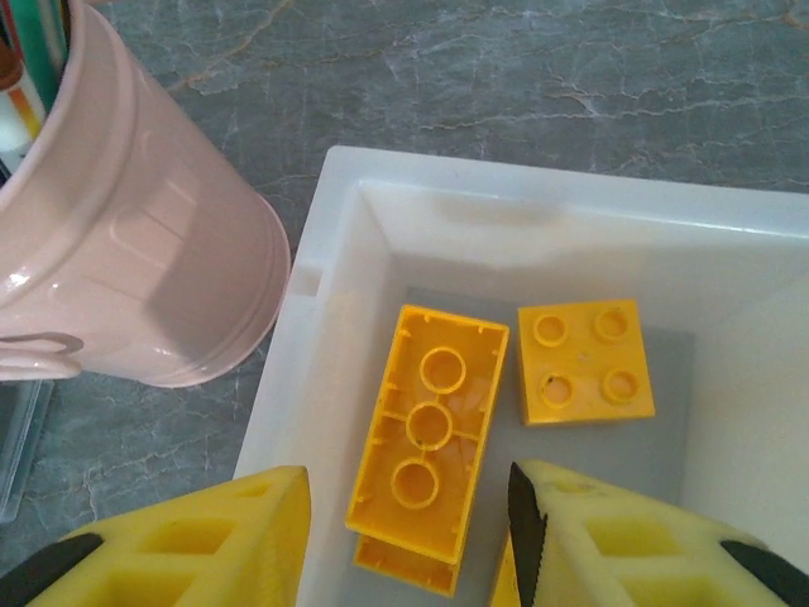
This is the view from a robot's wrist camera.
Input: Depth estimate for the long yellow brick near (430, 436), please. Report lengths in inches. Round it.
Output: Around 5 in
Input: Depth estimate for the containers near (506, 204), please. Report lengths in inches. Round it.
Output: Around 4 in
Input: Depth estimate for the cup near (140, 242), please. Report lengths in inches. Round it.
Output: Around 5 in
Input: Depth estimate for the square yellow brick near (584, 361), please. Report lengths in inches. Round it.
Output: Around 5 in
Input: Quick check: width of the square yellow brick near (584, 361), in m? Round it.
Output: Around 0.03 m
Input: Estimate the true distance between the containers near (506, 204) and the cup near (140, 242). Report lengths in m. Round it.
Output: Around 0.09 m
